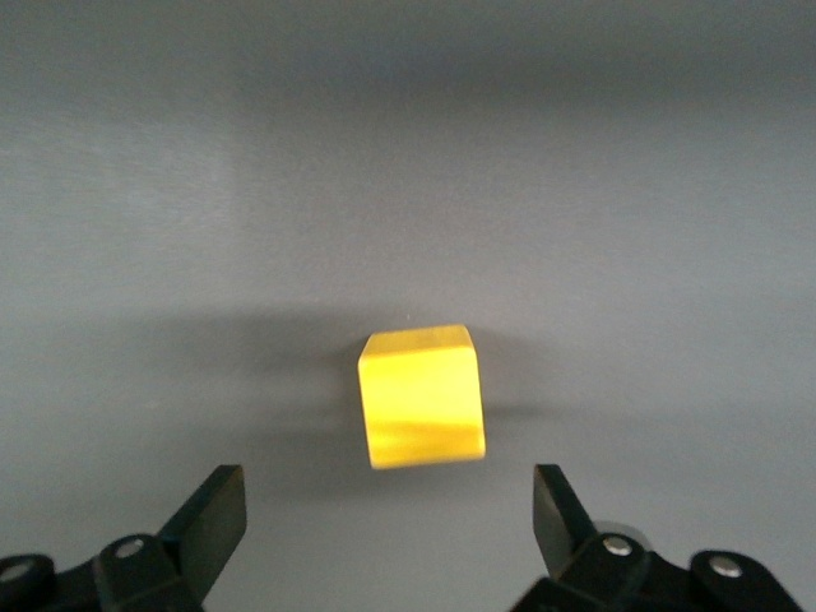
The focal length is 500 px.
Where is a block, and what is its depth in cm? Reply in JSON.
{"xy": [421, 392], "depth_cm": 20.0}
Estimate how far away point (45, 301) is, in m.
0.249
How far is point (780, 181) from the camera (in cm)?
23.7
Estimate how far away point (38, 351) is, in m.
0.253
